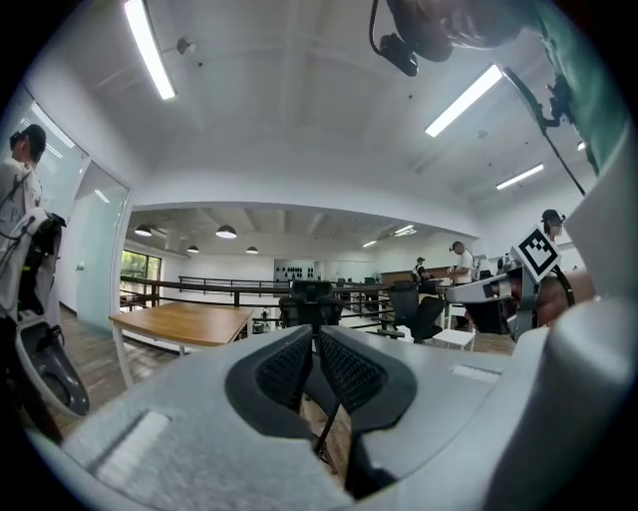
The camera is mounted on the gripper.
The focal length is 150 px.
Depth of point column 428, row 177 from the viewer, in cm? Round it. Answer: The camera is 296 cm from point column 428, row 177.
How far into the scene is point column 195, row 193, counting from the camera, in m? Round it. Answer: Somewhere near 1.74 m.
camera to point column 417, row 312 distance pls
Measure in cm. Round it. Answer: 145 cm.
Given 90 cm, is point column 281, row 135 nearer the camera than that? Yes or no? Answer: no
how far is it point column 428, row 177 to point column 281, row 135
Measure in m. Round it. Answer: My estimate is 3.42 m.
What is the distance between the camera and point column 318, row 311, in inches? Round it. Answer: 46 in, roughly.
